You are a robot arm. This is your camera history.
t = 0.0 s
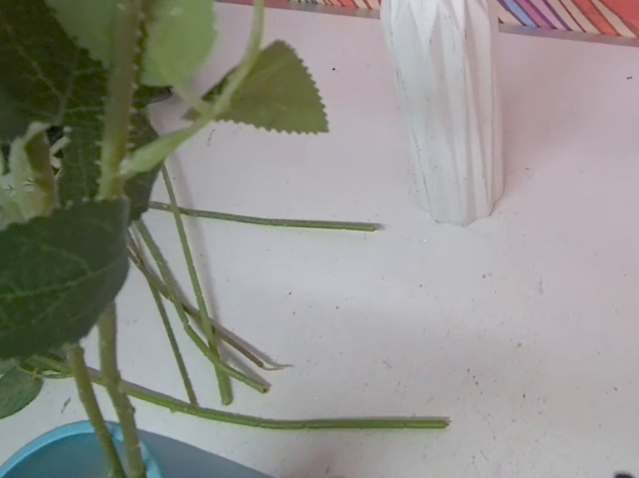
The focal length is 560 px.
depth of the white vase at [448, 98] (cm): 38.4
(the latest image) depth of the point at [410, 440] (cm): 41.4
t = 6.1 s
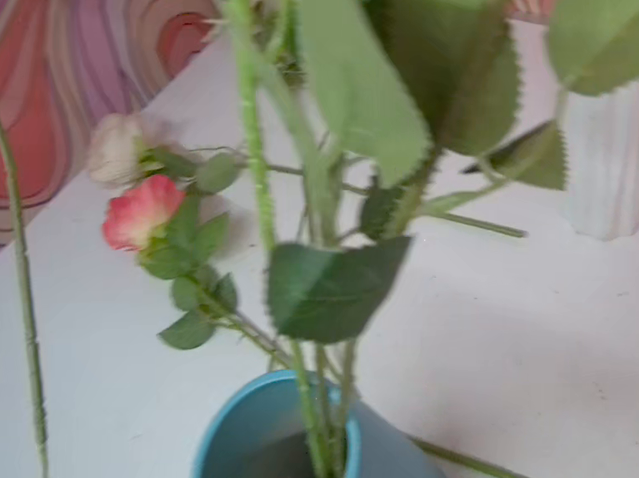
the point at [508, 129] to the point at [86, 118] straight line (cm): 75.7
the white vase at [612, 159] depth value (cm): 39.2
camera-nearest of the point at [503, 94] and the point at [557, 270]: point at [503, 94]
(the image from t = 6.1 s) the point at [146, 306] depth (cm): 61.9
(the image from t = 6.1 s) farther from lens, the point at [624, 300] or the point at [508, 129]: point at [624, 300]
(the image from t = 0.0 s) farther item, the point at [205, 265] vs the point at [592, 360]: point at [205, 265]
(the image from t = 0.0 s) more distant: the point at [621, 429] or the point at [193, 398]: point at [193, 398]
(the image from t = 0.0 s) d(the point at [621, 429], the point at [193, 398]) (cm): 32.5
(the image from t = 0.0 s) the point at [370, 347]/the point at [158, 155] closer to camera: point at [158, 155]
